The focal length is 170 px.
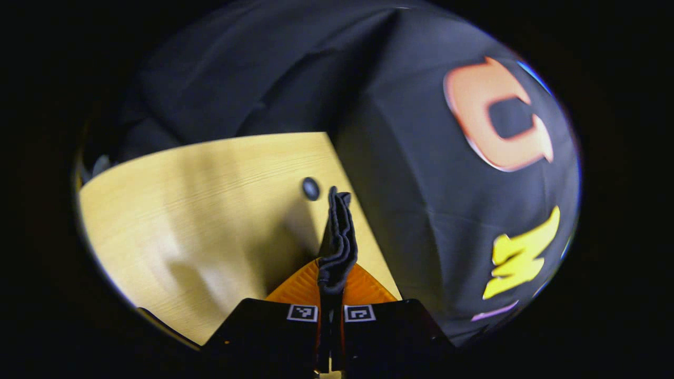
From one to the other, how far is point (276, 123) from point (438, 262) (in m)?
0.749

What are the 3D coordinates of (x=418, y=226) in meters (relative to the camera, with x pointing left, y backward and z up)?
(-0.217, -0.394, -0.103)

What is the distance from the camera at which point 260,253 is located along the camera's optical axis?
252mm

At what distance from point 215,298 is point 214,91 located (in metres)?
0.621

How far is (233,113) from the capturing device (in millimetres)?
472

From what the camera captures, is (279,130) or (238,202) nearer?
(238,202)

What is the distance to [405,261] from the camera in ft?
1.476

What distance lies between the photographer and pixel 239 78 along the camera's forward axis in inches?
13.27

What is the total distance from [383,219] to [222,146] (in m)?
0.436

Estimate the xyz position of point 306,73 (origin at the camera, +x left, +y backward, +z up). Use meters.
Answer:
(0.086, -0.386, 0.404)

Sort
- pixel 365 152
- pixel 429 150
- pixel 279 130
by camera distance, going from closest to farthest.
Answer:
pixel 429 150 < pixel 365 152 < pixel 279 130

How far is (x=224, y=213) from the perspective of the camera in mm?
228

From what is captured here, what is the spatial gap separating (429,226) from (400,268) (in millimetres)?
209

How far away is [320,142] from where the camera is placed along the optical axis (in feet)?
1.614

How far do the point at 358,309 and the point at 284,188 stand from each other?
31.4cm

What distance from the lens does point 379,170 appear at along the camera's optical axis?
0.406 metres

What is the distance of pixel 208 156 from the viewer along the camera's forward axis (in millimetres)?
228

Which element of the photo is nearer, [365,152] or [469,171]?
[469,171]

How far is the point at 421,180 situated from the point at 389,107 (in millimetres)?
209

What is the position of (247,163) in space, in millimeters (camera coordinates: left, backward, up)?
(171, -292, 61)

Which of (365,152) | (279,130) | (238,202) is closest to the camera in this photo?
(238,202)

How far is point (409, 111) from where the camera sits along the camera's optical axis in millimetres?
316

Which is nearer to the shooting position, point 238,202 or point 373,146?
point 238,202
